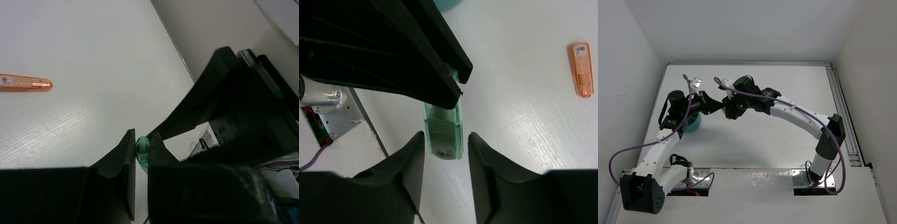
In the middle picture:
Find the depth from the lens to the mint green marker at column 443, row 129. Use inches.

Close to 5.3 inches.

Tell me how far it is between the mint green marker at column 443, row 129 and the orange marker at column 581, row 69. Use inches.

I'd say 10.8 inches.

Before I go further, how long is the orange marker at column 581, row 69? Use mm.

I'd say 85 millimeters.

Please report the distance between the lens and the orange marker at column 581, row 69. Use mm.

The depth is 306 millimeters.

